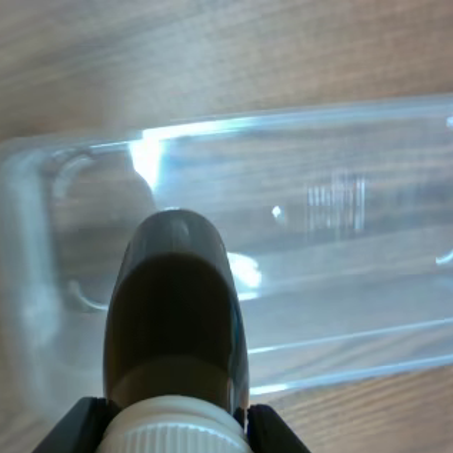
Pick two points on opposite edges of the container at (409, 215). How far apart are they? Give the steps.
Actual size ≈ 20.0 cm
Edges: (300, 110), (328, 382)
Size in pixels = √((328 − 300)² + (382 − 110)²) = 273 px
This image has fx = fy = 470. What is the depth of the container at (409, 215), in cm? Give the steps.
Depth = focal length × actual size ÷ size in pixels = 470 × 20.0 ÷ 273 = 34.4 cm
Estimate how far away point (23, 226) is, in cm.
28.9
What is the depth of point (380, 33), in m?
0.284
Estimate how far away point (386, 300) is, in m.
0.338
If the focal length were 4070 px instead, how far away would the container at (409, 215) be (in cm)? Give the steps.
Depth = focal length × actual size ÷ size in pixels = 4070 × 20.0 ÷ 273 = 298.2 cm
